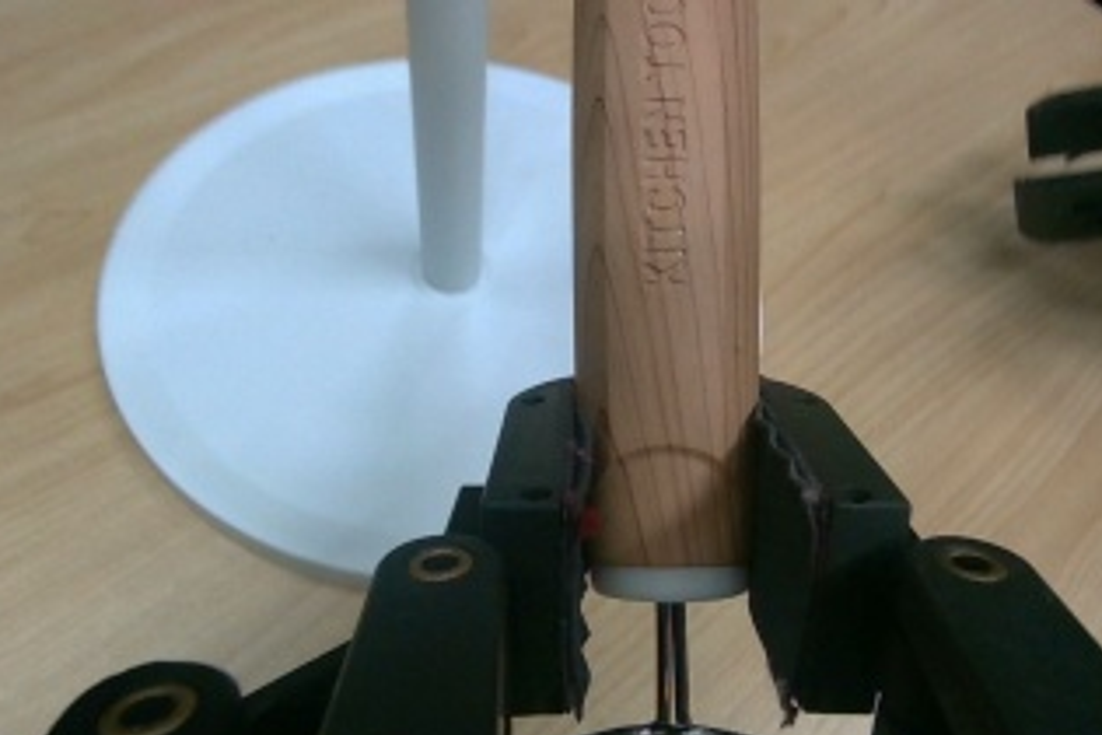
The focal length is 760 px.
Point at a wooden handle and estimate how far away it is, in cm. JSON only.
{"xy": [666, 50], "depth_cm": 9.1}
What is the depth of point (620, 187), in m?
0.092
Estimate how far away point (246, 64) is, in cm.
29.8
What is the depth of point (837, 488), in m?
0.078
